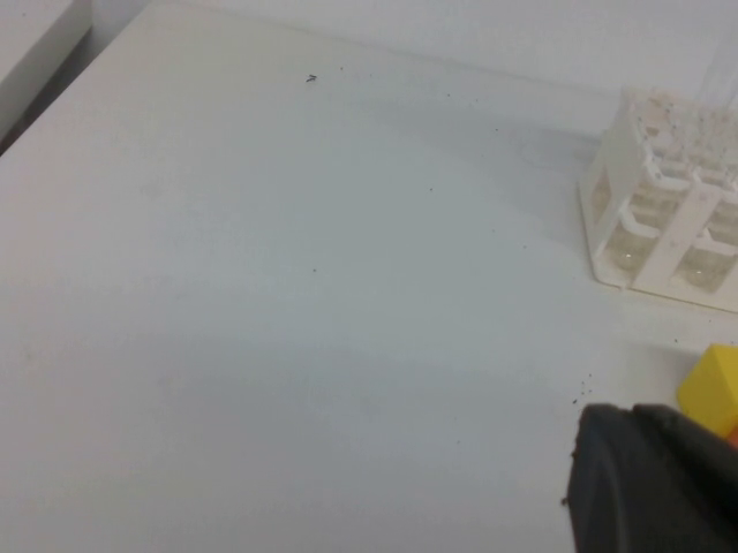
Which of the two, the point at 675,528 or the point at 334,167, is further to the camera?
the point at 334,167

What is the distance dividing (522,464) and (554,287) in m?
0.126

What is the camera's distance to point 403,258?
1.264 feet

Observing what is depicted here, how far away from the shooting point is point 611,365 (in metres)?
0.345

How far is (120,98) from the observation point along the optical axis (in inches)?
19.47

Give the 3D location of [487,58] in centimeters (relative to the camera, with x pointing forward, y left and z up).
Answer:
(62.4, -11.2, 20.3)

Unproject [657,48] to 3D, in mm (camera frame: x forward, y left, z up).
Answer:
(599, -252, 202)

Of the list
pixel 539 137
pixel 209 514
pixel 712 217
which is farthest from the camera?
pixel 539 137

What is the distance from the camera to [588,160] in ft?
1.691

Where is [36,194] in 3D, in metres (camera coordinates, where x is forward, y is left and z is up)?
(0.395, 0.182, 0.052)

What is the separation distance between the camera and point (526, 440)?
0.301 m

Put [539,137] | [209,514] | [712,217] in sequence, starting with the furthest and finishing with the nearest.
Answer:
[539,137] → [712,217] → [209,514]

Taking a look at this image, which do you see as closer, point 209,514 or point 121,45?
point 209,514

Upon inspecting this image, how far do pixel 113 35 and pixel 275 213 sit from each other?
32.7cm

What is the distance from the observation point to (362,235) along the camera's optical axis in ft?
1.307

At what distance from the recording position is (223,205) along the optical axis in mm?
408

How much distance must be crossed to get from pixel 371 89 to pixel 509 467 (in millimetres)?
359

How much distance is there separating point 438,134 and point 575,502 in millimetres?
425

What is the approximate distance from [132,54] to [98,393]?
35.2 cm

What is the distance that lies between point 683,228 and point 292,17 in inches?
15.77

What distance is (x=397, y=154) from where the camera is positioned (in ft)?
1.574

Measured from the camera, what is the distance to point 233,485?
0.863 feet

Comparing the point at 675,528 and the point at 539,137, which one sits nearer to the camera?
the point at 675,528
